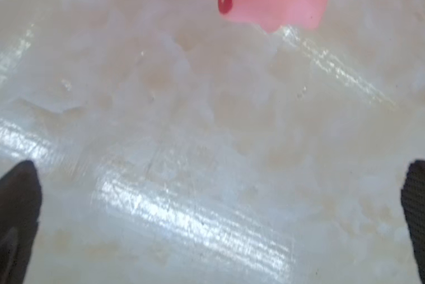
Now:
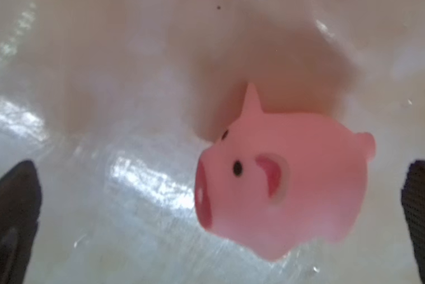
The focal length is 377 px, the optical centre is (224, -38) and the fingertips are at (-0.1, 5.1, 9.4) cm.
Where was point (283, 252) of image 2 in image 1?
[276, 26]
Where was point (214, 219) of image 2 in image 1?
[232, 6]
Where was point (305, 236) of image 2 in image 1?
[291, 13]
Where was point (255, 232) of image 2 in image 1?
[258, 9]
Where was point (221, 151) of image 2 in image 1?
out of view
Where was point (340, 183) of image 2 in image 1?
out of view
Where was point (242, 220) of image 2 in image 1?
[250, 0]
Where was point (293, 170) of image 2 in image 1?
out of view
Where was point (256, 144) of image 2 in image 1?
out of view
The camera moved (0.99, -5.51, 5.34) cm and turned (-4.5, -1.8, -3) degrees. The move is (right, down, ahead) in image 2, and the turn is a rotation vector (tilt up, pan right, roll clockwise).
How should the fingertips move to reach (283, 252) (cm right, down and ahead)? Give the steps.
In image 1: (276, 26)
Lens distortion: small
With the camera's turn undone = (276, 26) rotated by (4.5, 1.8, 3) degrees = (285, -1)
Disparity in y = -1 − 252 = -253 px
Pixels from centre = -1 − (-38) = 37 px
Depth = (focal length × move down − pixels from centre × move ahead) ÷ disparity = (377 × (-5.51) − 37 × 5.34) ÷ (-253) = (-2077.27 − 197.58) ÷ (-253) = -2274.85 ÷ (-253) = 9.0 cm
Right of the camera ≈ 1.4 cm
Down from the camera ≈ 6.5 cm
From the fingertips = (right, down, depth) − fingertips = (1.4, 6.5, 9.0) − (-0.1, 5.1, 9.4) = (1.5, 1.4, -0.4) cm
Would the fingertips close on that exact spot? maybe
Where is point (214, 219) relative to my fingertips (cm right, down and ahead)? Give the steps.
In image 1: (232, 6)
Lens distortion: small
With the camera's turn undone = (232, 6) rotated by (4.5, 1.8, 3) degrees = (242, -23)
Disparity in y = -23 − 219 = -242 px
Pixels from centre = -23 − (-38) = 15 px
Depth = (focal length × move down − pixels from centre × move ahead) ÷ disparity = (377 × (-5.51) − 15 × 5.34) ÷ (-242) = (-2077.27 − 80.1) ÷ (-242) = -2157.37 ÷ (-242) = 8.9 cm
Right of the camera ≈ -0.2 cm
Down from the camera ≈ 5.7 cm
From the fingertips = (right, down, depth) − fingertips = (-0.2, 5.7, 8.9) − (-0.1, 5.1, 9.4) = (-0.1, 0.6, -0.5) cm
Would the fingertips close on that exact spot? yes
